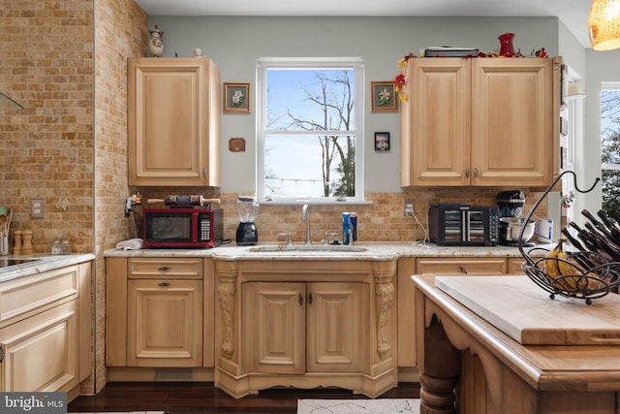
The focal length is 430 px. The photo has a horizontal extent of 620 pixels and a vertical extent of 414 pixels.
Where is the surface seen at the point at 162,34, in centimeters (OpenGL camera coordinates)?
(-122, 143, -352)

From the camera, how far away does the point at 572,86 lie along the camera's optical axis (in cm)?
411

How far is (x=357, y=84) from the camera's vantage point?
369cm

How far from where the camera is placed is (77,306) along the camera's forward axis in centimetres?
262

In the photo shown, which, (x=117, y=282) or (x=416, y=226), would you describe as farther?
(x=416, y=226)

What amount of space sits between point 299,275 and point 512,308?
1949 mm

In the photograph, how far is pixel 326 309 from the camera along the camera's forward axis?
2.83 m

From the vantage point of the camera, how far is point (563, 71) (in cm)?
329

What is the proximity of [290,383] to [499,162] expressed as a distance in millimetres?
2213

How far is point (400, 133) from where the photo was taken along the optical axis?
3574mm

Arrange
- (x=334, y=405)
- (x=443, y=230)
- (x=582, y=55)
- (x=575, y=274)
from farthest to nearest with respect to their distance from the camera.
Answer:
(x=582, y=55), (x=443, y=230), (x=334, y=405), (x=575, y=274)

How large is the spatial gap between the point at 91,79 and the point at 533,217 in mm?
3435

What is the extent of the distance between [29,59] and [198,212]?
4.74 feet

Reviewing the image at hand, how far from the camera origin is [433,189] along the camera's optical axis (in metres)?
3.58

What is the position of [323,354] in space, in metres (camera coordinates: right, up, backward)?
(0.09, -0.98, -2.83)

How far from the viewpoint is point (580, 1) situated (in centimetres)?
330

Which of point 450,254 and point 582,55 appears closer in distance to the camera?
point 450,254

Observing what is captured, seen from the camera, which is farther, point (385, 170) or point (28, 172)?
point (385, 170)

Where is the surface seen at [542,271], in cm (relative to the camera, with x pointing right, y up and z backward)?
(55, -15, -101)

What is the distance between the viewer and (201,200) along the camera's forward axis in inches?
124

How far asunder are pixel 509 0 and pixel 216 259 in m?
2.96

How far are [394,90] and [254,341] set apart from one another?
225 cm

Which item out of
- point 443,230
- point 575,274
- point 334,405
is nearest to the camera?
point 575,274
